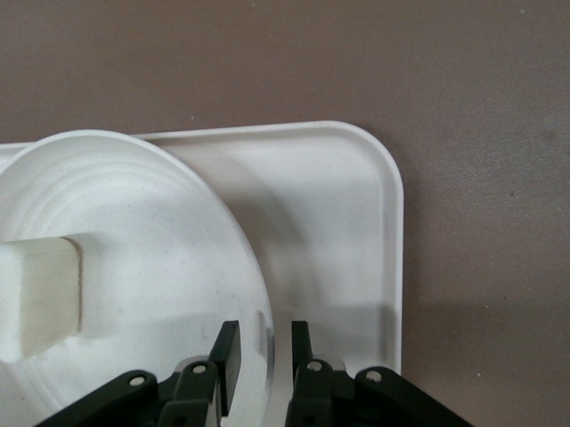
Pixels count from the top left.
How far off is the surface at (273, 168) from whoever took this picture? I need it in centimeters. 16.8 centimetres
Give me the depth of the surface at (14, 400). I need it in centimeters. 19.3 centimetres
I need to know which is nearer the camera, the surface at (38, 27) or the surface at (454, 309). The surface at (454, 309)
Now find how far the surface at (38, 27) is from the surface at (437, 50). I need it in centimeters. 22.8 centimetres
